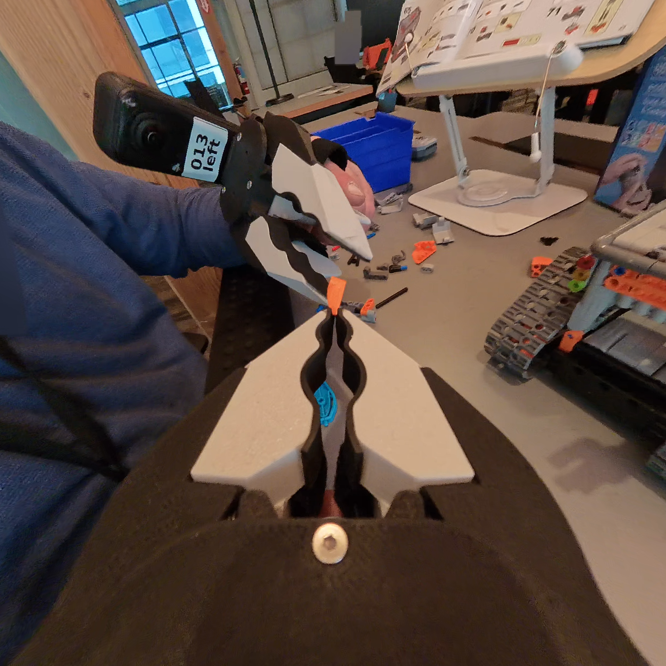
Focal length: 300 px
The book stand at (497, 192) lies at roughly 469 millimetres from the camera.
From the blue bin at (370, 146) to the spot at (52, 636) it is 646 millimetres.
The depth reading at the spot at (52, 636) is 42 millimetres.
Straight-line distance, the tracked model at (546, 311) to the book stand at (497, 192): 341 millimetres.
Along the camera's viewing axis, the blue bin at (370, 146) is 551 millimetres out.
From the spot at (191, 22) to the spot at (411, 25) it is 6556 millimetres.
